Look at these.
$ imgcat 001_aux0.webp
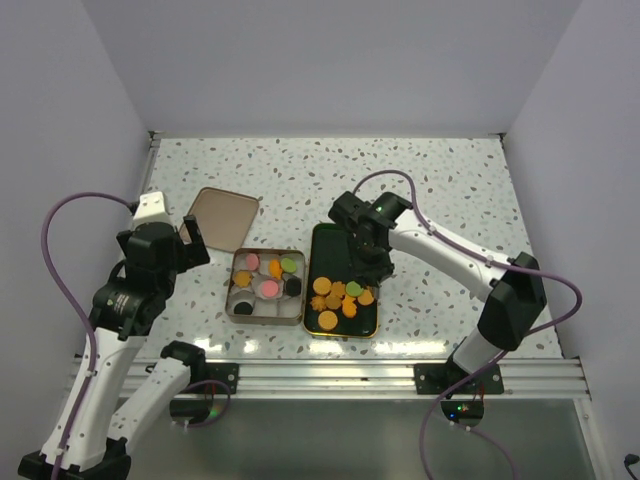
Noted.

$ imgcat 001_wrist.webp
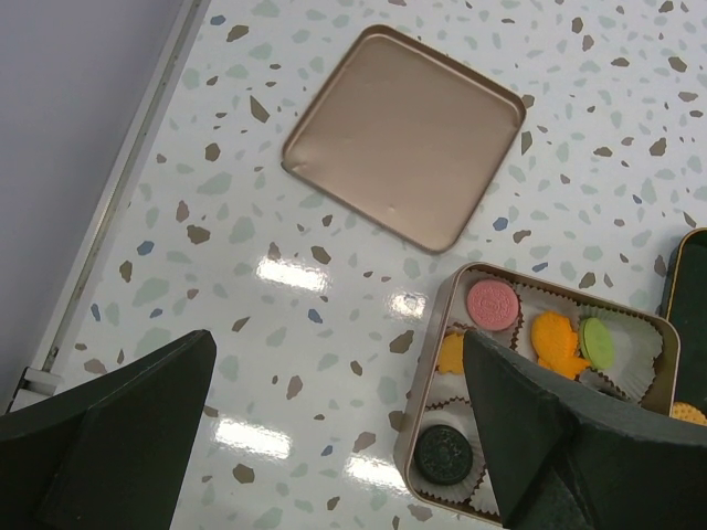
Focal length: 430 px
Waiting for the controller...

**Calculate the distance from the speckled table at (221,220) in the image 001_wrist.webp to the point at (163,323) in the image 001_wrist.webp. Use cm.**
10.4

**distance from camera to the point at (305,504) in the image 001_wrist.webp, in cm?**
34.9

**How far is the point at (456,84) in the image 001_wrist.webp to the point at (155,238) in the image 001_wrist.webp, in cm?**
32.8

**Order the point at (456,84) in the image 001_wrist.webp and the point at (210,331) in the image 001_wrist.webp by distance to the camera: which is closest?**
point at (210,331) in the image 001_wrist.webp

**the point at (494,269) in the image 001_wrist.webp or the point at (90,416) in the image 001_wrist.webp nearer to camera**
point at (90,416) in the image 001_wrist.webp

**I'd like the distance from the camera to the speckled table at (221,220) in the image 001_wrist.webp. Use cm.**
39.5

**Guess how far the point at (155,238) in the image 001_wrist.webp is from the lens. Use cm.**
38.9

